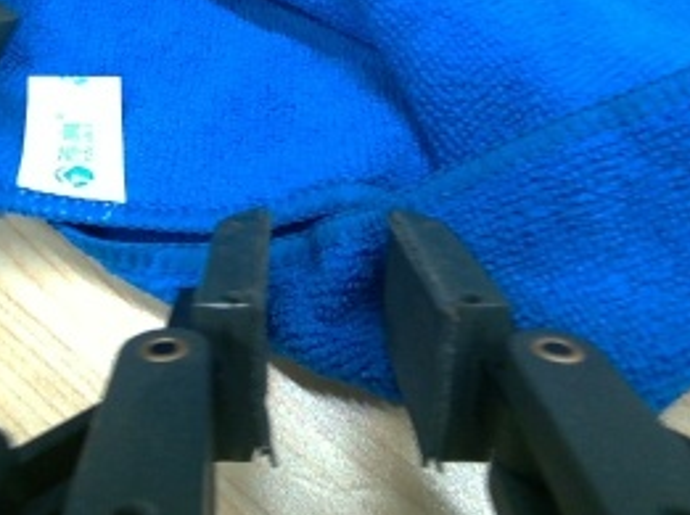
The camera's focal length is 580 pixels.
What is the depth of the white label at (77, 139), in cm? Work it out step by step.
Physical size ~ 1.8 cm
Opposite edges: (25, 139), (120, 139)
Apparent size = 120 - 25 = 95 px
Distance from the camera = focal length * physical size / apparent size = 580 * 1.8 / 95 = 11.0 cm
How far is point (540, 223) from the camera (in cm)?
9.1
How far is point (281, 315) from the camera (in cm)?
9.1
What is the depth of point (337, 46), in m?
0.13
